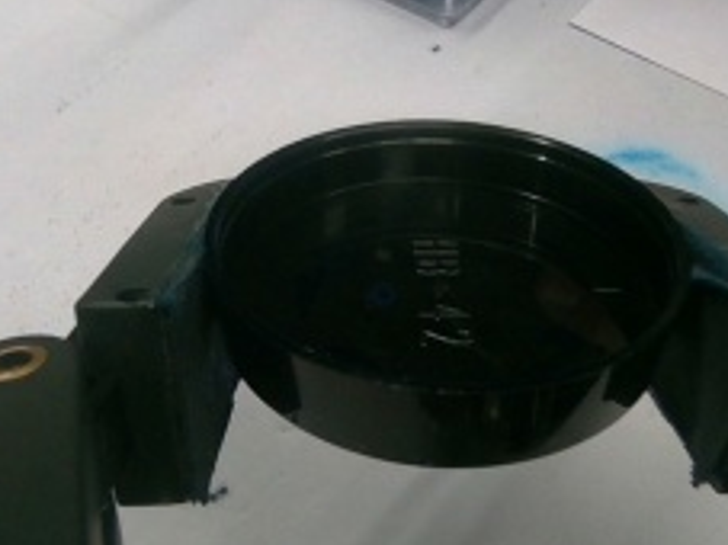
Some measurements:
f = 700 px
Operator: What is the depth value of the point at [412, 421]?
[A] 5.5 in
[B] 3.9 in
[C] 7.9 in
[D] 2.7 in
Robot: D
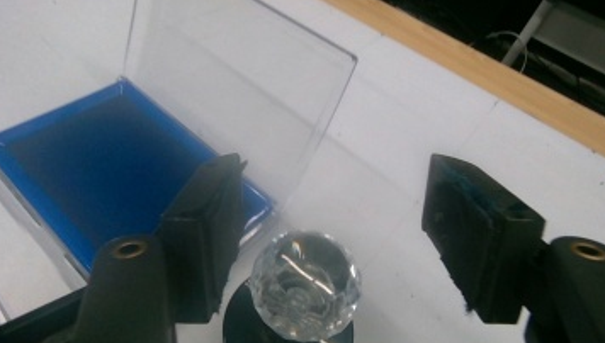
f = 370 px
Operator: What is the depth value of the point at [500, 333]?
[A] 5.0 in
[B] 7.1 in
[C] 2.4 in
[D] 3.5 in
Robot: B
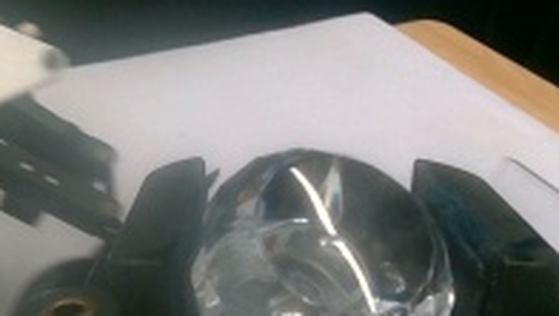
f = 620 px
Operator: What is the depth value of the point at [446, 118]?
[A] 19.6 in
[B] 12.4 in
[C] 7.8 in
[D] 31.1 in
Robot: A
